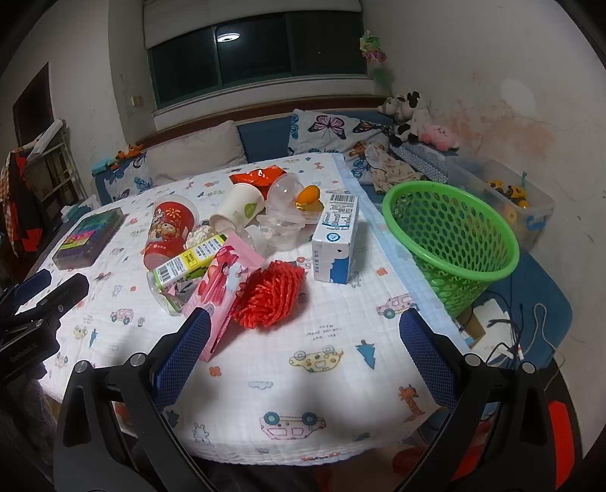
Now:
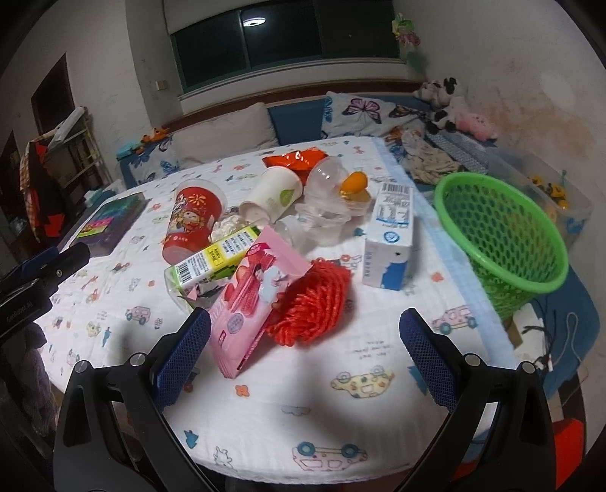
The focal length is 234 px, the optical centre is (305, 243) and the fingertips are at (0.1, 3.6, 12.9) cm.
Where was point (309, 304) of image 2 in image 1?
[266, 293]
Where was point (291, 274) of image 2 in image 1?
[250, 267]
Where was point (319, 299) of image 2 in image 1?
[273, 287]
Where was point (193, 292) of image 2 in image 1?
[172, 290]
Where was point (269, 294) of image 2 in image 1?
[233, 284]
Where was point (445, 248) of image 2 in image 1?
[390, 247]
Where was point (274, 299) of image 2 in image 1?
[238, 288]
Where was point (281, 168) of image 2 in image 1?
[246, 184]
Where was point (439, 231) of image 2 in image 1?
[386, 234]
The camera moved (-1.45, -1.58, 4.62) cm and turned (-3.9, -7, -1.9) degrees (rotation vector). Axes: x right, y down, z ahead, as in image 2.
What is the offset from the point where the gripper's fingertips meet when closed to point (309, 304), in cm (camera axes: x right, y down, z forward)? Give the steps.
Same point in image 1: (266, 293)
Lens distortion: small
Corrected for the turn = (266, 293) rotated by (3.9, 7, 1.9) degrees = (294, 275)
Parallax in y = 275 - 304 = -29 px
Pixels from centre = 275 - 243 = 32 px
Depth = (focal length * move down - pixels from centre * move ahead) / parallax = (234 * (-1.58) - 32 * 4.62) / (-29) = (-369.72 - 147.84) / (-29) = -517.56 / (-29) = 17.8 cm
Right of the camera ≈ 0.4 cm
Down from the camera ≈ 4.8 cm
Offset = (right, down, depth) - fingertips = (0.4, 4.8, 17.8) - (0.1, 3.6, 12.9) = (0.3, 1.2, 4.9) cm
Between the fingers? no
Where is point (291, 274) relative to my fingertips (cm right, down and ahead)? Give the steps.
Same point in image 1: (250, 267)
Lens distortion: small
Corrected for the turn = (250, 267) rotated by (3.9, 7, 1.9) degrees = (279, 249)
Parallax in y = 249 - 274 = -25 px
Pixels from centre = 249 - 243 = 6 px
Depth = (focal length * move down - pixels from centre * move ahead) / parallax = (234 * (-1.58) - 6 * 4.62) / (-25) = (-369.72 - 27.72) / (-25) = -397.44 / (-25) = 15.9 cm
Right of the camera = (x - centre x) * depth / focal length = (291 - 305) * 15.9 / 234 = -1.0 cm
Down from the camera = (y - centre y) * depth / focal length = (274 - 243) * 15.9 / 234 = 2.1 cm
Offset = (right, down, depth) - fingertips = (-1.0, 2.1, 15.9) - (0.1, 3.6, 12.9) = (-1.1, -1.5, 3.0) cm
Between the fingers? no
